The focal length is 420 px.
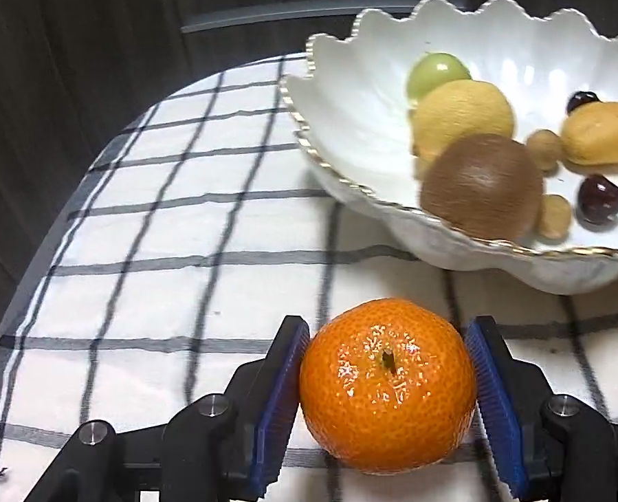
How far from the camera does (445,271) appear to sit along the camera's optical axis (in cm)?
20.3

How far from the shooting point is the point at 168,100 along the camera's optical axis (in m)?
0.380

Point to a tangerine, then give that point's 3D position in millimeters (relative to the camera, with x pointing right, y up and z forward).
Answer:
(388, 383), at (17, -30, 91)

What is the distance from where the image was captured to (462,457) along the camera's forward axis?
5.56 inches

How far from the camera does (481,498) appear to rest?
0.128 metres

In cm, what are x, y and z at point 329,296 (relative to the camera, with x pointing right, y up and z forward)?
(1.0, -2.2, 20.4)

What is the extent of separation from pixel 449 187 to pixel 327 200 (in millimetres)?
94

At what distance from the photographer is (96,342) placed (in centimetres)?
20.1

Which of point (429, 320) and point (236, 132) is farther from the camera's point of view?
point (236, 132)

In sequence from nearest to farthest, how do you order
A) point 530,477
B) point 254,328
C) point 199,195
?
point 530,477, point 254,328, point 199,195

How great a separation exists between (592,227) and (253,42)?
30.94 inches

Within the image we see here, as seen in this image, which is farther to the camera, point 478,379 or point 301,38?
point 301,38

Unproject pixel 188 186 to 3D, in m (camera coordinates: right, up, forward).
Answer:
(-0.084, 0.043, 0.279)

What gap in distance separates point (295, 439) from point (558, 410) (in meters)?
0.115

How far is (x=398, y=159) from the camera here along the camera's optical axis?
0.840 ft

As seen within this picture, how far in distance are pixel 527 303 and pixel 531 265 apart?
0.056 meters

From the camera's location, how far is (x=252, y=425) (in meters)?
0.076

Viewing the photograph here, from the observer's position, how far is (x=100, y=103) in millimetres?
950
